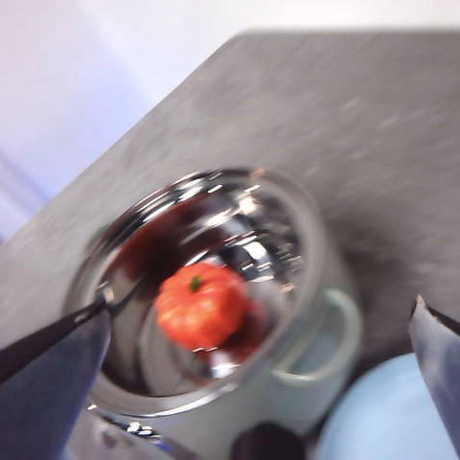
[request] If the pumpkin switched sides relative to the gripper, would it end up on the camera's right?
[reply] yes
[request] From the wrist camera's view, on which side of the gripper, right or left, could another object sit while sharing the pumpkin's side?
[reply] left
